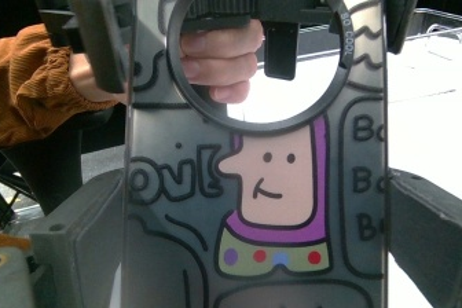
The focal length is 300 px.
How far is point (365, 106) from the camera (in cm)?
7.6
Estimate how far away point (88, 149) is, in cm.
207.7
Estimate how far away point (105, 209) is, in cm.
7.1
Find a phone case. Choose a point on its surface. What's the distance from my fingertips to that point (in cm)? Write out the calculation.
Where the fingertips would meet: at (250, 182), depth ≈ 11.2 cm
Phone case: at (256, 213), depth ≈ 7.6 cm
Ahead = object depth − fingertip depth = 7.6 − 11.2 = -3.6 cm
Right of the fingertips ≈ -0.1 cm
Down from the fingertips ≈ 0.6 cm
Straight-line distance = √(ahead² + right² + down²) = √((-3.6)² + (-0.1)² + 0.6²) = 3.7 cm
